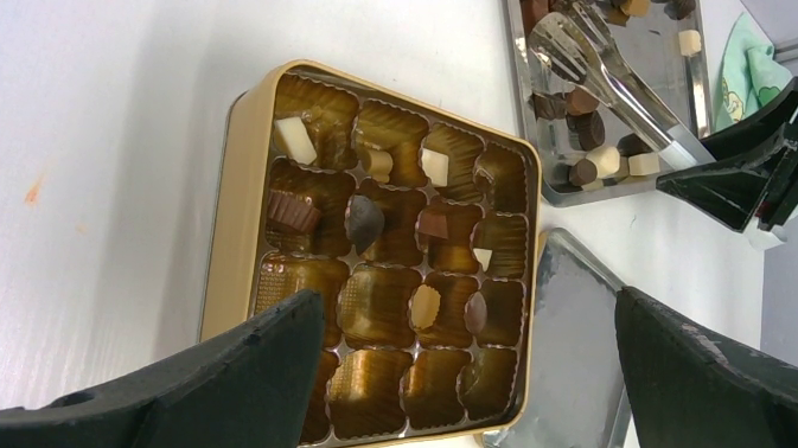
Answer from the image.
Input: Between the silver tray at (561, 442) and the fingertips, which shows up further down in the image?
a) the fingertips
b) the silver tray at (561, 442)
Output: b) the silver tray at (561, 442)
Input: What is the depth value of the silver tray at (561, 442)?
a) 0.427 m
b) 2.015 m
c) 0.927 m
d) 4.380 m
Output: a) 0.427 m
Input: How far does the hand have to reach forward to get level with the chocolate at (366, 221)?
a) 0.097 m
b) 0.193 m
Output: a) 0.097 m
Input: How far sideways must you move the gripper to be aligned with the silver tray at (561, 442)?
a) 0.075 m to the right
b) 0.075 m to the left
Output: a) 0.075 m to the right
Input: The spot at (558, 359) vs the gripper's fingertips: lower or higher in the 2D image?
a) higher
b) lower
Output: b) lower
